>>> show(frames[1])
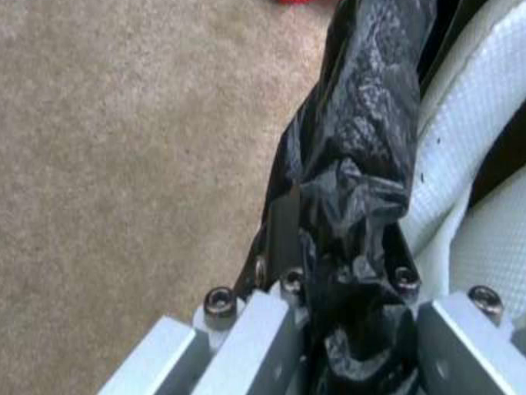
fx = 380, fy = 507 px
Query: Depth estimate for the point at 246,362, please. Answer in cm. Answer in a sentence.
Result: That's 7.7 cm.
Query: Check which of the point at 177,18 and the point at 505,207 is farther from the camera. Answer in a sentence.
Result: The point at 177,18 is farther.
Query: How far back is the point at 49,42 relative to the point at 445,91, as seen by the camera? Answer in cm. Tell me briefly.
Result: 27.7 cm behind.
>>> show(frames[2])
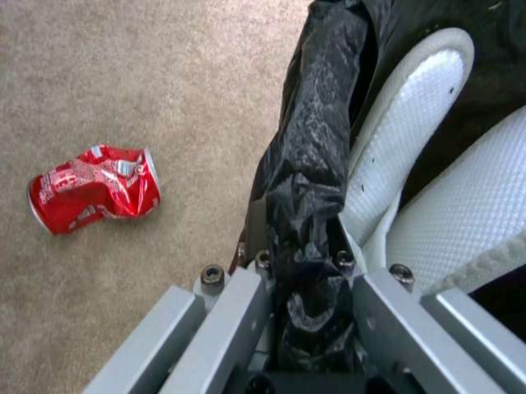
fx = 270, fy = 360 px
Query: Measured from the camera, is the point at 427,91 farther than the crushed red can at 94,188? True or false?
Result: False.
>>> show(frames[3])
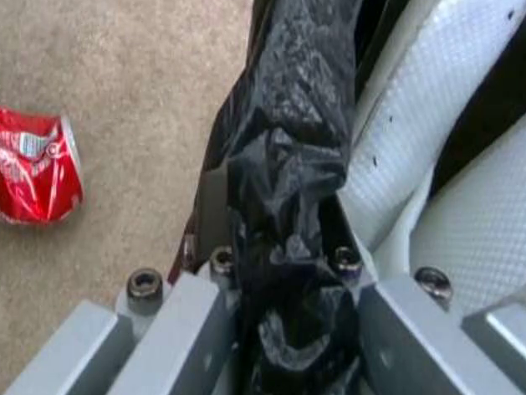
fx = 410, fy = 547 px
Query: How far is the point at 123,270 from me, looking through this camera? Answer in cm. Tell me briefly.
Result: About 33.3 cm.
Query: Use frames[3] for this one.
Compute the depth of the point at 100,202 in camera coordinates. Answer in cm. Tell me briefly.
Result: Close to 34.0 cm.
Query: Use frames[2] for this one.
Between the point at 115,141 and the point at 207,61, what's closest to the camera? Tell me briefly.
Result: Looks like the point at 115,141.
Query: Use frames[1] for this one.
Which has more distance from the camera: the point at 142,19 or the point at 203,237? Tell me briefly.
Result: The point at 142,19, by depth.
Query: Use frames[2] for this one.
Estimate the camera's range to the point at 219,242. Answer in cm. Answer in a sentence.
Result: I'd say 35.6 cm.
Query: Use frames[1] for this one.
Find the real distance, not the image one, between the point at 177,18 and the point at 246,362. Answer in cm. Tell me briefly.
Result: Roughly 44.7 cm.
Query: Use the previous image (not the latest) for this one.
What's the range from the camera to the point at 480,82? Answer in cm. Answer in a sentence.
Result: The depth is 16.2 cm.
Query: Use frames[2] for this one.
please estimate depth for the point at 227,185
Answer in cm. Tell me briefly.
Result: Close to 37.9 cm.
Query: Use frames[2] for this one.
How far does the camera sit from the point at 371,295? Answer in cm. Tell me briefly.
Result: 8.7 cm from the camera.
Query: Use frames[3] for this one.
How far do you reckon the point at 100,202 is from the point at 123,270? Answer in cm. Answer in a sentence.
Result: That's roughly 4.8 cm.
